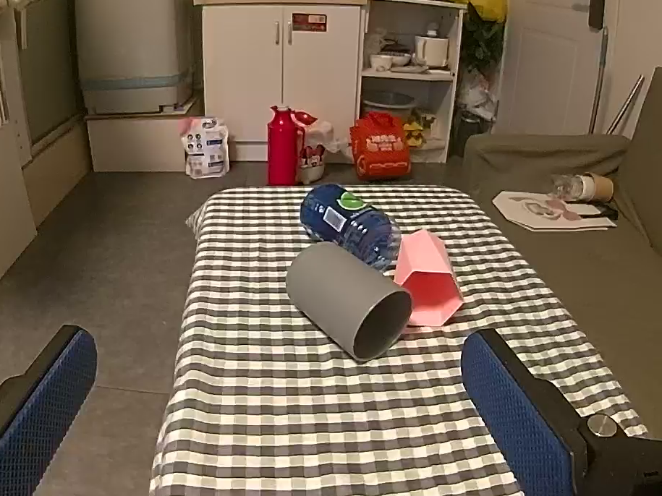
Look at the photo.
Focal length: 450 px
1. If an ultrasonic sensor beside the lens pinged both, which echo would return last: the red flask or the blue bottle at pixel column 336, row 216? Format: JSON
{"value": "the red flask"}
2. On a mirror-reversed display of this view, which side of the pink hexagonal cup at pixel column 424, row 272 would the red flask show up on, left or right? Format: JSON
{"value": "right"}
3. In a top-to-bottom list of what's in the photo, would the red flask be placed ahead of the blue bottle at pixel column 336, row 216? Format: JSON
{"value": "yes"}
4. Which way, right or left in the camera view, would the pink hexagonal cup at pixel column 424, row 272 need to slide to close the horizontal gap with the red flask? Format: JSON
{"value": "left"}
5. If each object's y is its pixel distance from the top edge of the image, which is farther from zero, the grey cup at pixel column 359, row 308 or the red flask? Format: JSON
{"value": "the grey cup"}
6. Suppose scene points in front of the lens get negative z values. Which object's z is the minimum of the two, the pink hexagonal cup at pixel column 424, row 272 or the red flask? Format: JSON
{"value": "the red flask"}
